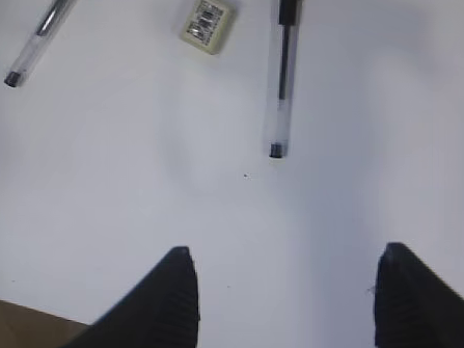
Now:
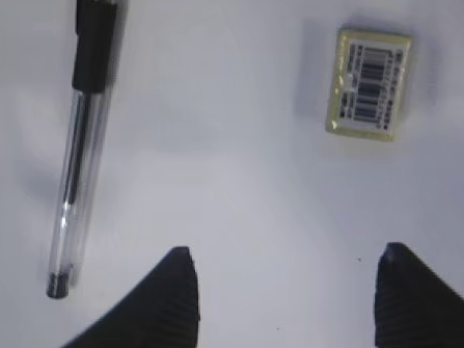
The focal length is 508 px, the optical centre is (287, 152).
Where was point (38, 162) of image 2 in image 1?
[32, 11]
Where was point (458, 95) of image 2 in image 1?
[248, 46]
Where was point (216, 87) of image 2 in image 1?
[137, 3]
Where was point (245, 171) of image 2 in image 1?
[135, 51]
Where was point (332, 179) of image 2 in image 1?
[177, 70]
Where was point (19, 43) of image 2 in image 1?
out of view
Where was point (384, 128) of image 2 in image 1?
[205, 44]
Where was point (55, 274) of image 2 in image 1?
[14, 72]
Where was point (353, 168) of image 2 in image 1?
[189, 67]
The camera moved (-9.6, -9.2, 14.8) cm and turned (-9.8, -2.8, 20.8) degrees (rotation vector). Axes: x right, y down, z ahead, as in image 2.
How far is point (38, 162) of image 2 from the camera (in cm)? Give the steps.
In image 1: (32, 11)
Lens distortion: small
With the camera's turn undone = (32, 11) rotated by (9.8, 2.8, -20.8) degrees = (1, 20)
Disparity in y = 20 - 162 = -142 px
Pixels from centre = 20 - 152 = -132 px
Depth = (focal length · move down - pixels from centre · move ahead) / disparity = (508 · (-9.2) - (-132) · 14.8) / (-142) = (-4673.6 - (-1953.6)) / (-142) = -2720 / (-142) = 19.2 cm
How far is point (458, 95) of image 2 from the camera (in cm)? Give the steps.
In image 1: (248, 46)
Lens distortion: small
With the camera's turn undone = (248, 46) rotated by (9.8, 2.8, -20.8) degrees = (218, -29)
Disparity in x = 218 - 458 = -240 px
Pixels from centre = 218 - 287 = -69 px
Depth = (focal length · move right - pixels from centre · move ahead) / disparity = (508 · (-9.6) - (-69) · 14.8) / (-240) = (-4876.8 - (-1021.2)) / (-240) = -3855.6 / (-240) = 16.1 cm
